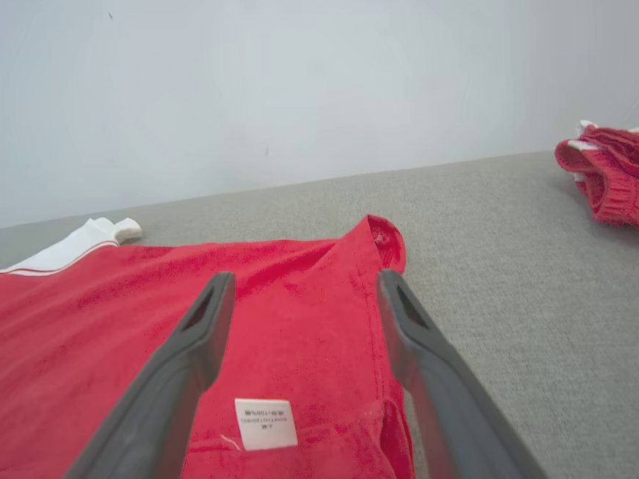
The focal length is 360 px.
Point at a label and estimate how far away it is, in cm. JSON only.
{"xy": [263, 414], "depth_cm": 16.7}
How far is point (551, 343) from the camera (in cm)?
20.2
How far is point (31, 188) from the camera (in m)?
0.719
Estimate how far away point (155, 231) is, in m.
0.398
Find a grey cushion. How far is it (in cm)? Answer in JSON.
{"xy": [616, 333], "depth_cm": 20.0}
